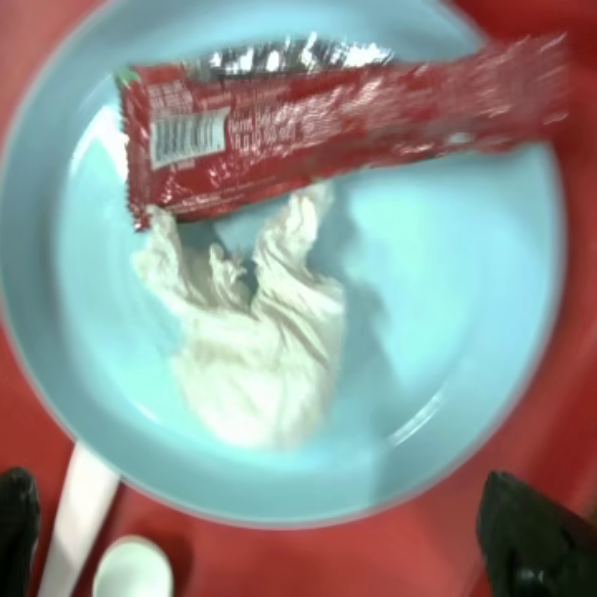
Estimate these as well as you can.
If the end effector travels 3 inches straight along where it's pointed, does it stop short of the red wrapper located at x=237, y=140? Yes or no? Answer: yes
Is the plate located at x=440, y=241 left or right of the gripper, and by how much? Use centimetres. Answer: Around 5.9 centimetres right.
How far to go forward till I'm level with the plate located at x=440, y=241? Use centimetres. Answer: About 9.6 centimetres along the axis.
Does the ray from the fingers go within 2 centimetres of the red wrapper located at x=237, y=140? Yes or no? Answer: no
